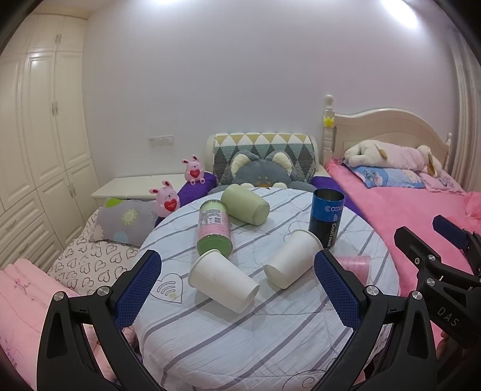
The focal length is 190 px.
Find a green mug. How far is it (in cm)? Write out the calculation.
Position in the image: (245, 204)
Opposite edges: (222, 194), (267, 216)
Apparent size = sqrt((267 - 222)^2 + (216 - 194)^2) = 50 px
Actual size: about 12.2 cm
Depth = focal length * actual size / apparent size = 190 * 12.2 / 50 = 46.4 cm
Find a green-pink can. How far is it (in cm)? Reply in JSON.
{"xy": [214, 228], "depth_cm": 32.9}
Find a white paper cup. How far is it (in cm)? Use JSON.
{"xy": [222, 283], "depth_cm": 23.1}
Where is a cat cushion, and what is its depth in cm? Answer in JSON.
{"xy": [261, 173], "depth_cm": 104.5}
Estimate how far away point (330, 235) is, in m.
0.326
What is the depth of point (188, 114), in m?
1.282
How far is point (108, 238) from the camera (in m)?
1.007
